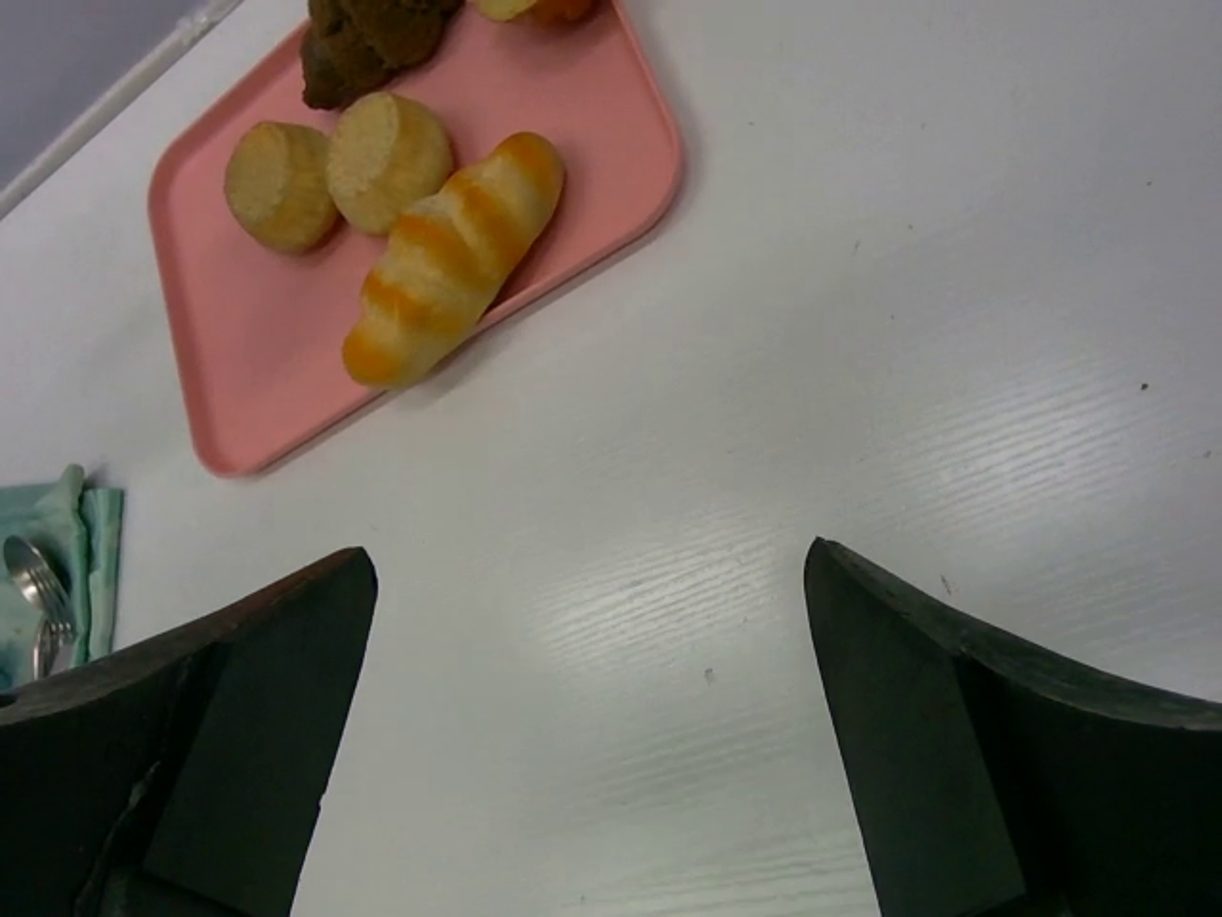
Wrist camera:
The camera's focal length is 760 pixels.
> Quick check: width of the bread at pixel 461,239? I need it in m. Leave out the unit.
0.051
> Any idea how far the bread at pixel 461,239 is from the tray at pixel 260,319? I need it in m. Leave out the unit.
0.167
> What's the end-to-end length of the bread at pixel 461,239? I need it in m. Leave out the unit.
0.128
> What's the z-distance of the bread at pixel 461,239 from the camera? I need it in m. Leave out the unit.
0.310
